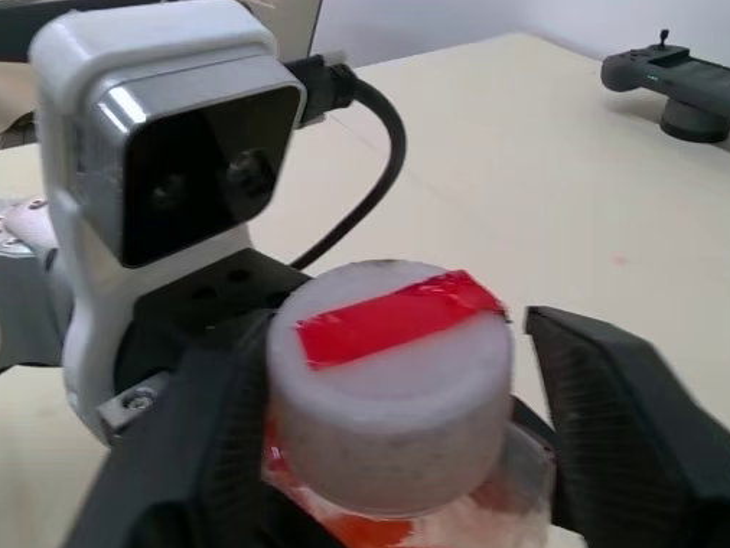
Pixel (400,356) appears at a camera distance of 3.4 in.
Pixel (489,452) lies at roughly 3.6 in from the camera.
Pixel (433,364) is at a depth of 3.4 in.
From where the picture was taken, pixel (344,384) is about 3.3 in away.
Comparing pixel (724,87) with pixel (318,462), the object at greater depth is pixel (724,87).
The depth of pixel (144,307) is 5.2 in.
